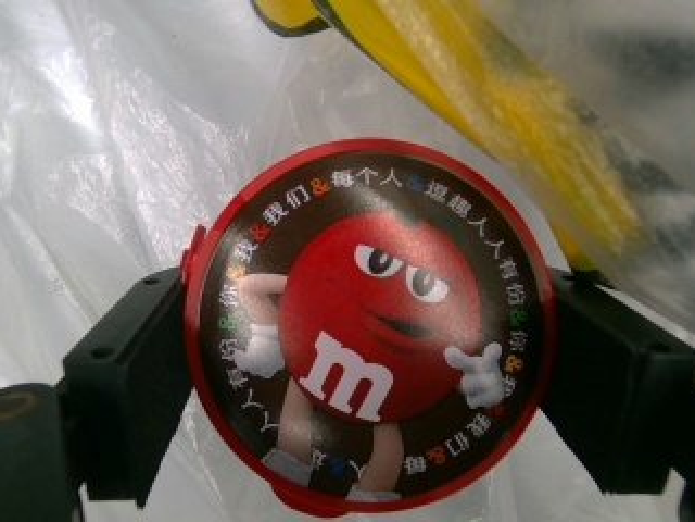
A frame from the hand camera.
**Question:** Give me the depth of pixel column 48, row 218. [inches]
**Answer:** 5.8in

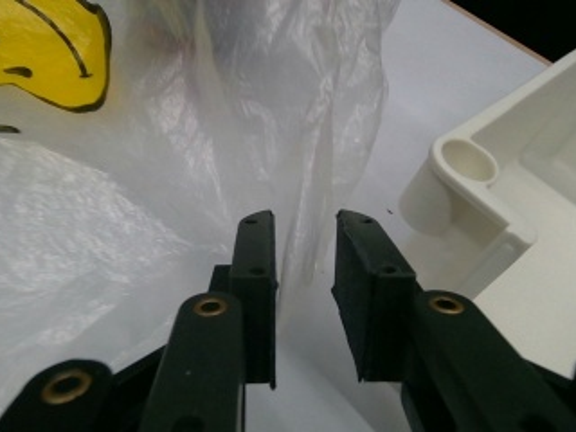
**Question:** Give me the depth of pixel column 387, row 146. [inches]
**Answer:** 9.1in

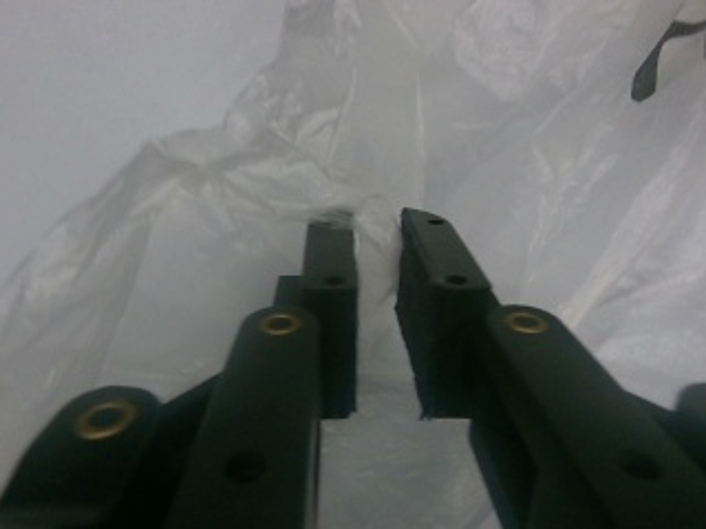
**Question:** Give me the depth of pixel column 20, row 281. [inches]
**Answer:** 5.0in

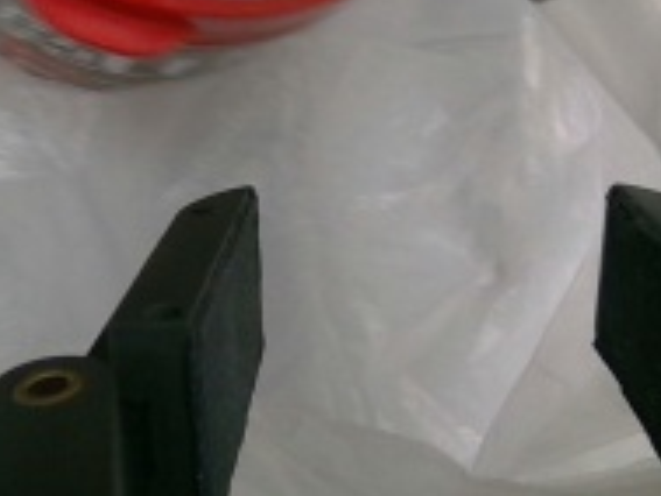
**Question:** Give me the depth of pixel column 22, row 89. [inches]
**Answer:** 5.3in

